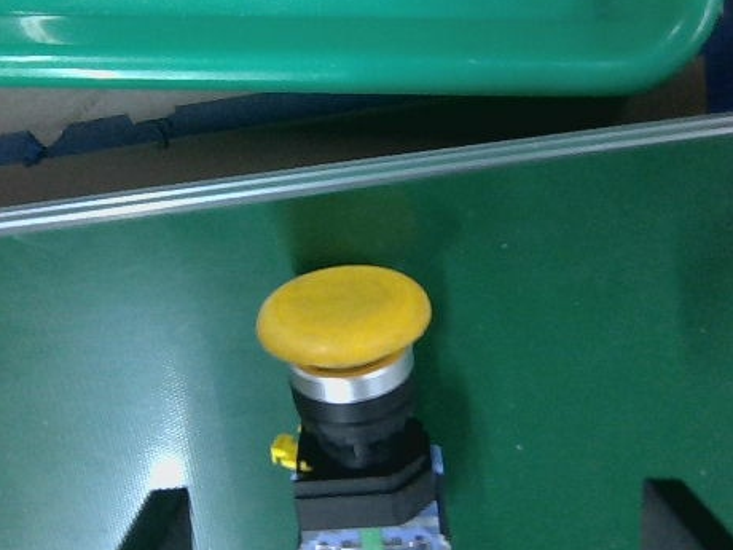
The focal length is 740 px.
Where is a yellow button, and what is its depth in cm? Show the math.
Location: (348, 316)
Edge pixels: (257, 329), (429, 305)
Size in the image = √((429 - 257)² + (329 - 305)²) = 174 px
Actual size ≈ 4.1 cm
Depth = focal length × actual size / size in the image = 740 × 4.1 / 174 = 17.4 cm
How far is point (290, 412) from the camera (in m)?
0.19
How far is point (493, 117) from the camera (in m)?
0.24
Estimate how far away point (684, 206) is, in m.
0.18
